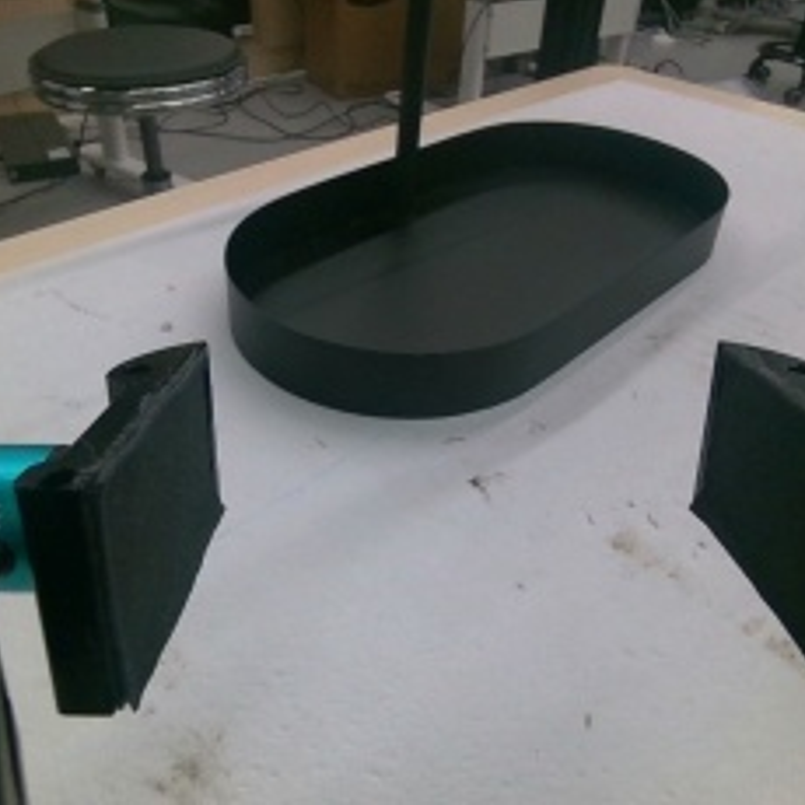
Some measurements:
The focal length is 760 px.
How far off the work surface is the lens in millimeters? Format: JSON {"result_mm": 181}
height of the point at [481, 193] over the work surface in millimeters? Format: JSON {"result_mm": 0}
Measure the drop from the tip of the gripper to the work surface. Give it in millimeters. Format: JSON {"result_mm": 109}
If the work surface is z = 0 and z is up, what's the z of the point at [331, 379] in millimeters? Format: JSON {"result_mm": 15}
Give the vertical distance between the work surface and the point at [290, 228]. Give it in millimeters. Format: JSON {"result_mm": 18}
